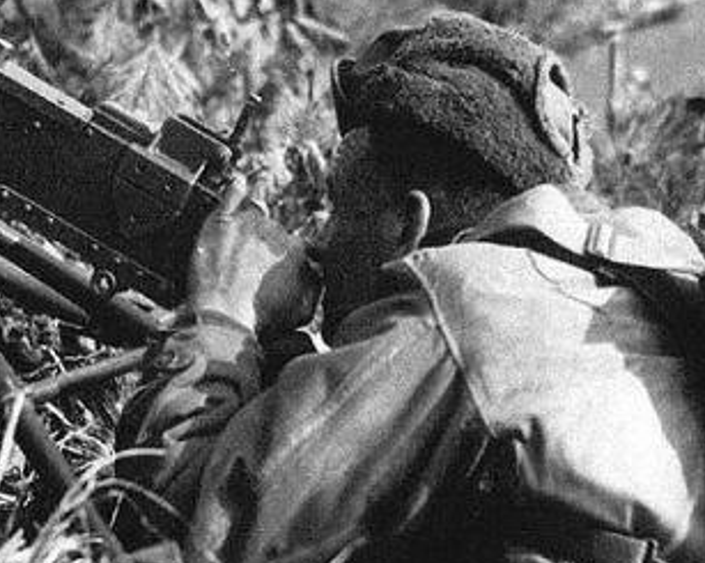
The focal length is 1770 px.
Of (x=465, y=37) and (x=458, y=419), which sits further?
(x=465, y=37)

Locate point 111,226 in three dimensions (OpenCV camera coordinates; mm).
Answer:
(-521, -120, 3823)

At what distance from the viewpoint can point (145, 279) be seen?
3848 millimetres

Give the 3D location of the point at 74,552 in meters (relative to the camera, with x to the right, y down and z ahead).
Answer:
(-0.46, 0.45, 2.91)

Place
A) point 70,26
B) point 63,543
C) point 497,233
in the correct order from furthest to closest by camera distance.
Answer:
point 70,26
point 497,233
point 63,543

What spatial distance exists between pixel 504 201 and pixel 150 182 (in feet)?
2.47

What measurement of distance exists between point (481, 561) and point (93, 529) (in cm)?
68

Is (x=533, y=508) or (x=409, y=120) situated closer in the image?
(x=533, y=508)

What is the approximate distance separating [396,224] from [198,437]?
715 mm

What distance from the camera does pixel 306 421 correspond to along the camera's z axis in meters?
3.03

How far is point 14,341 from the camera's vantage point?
162 inches

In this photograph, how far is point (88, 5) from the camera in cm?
620

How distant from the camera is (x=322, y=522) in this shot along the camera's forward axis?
2.99 m

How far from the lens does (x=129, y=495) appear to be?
10.4ft

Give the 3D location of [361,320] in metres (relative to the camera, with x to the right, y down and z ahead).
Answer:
(0.02, 0.07, 3.17)

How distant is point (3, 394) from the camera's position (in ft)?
11.2

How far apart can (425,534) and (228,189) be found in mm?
968

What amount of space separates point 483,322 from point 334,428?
311 millimetres

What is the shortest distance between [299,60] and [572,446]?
3.89 metres

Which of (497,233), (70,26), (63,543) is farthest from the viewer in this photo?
(70,26)

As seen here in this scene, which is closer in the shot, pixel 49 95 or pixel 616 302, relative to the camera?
pixel 616 302

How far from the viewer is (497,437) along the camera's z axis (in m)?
2.95

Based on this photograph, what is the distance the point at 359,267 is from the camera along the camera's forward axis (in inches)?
143
